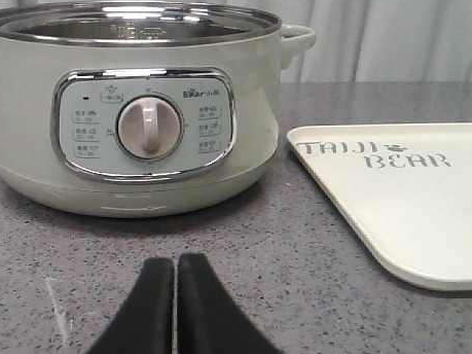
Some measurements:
how far ahead of the gripper tips is the cream-white rectangular plastic tray along its axis
(in inches)
About 10.8 inches
is the cream-white rectangular plastic tray on the gripper's right side
Yes
Relative to my gripper, is the pot on the left or the right?
Left
How far forward until the jaws are level with the pot? (in inches)
About 7.8 inches
